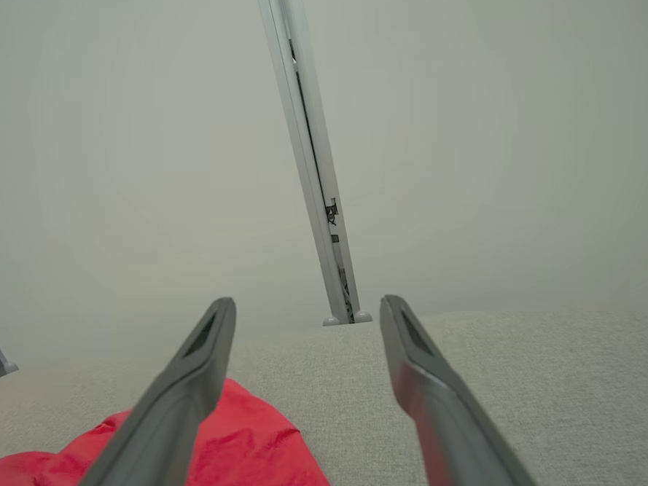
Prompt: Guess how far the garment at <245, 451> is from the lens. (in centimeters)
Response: 25.5

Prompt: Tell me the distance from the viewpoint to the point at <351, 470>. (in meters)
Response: 0.259

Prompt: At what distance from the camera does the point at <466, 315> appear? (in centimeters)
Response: 48.1

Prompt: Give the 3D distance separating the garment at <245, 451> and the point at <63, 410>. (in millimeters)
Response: 317

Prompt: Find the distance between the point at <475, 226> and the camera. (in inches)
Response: 28.6

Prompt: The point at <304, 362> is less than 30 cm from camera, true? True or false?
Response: false

